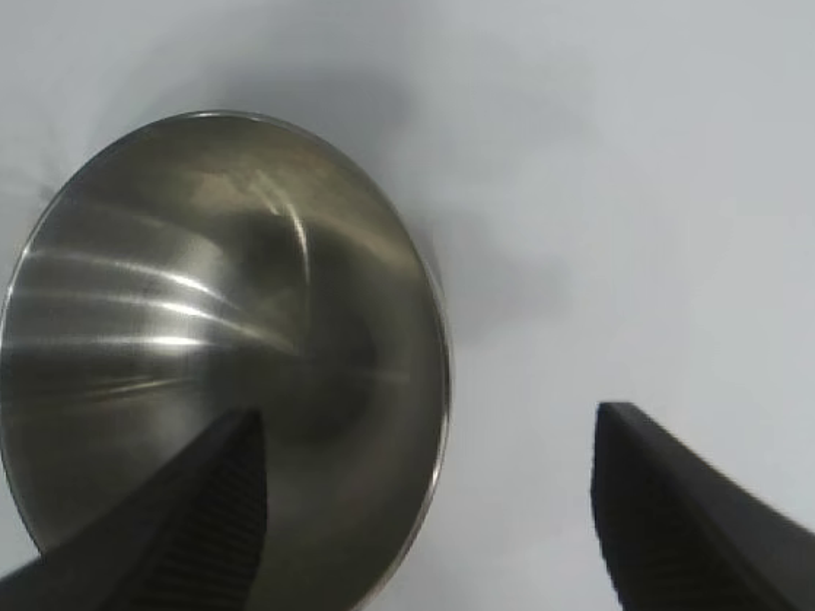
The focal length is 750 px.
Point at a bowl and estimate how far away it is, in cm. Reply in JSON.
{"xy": [222, 359], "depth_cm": 35.6}
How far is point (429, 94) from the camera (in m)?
0.36
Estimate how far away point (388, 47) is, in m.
0.37
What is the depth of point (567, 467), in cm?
32.0
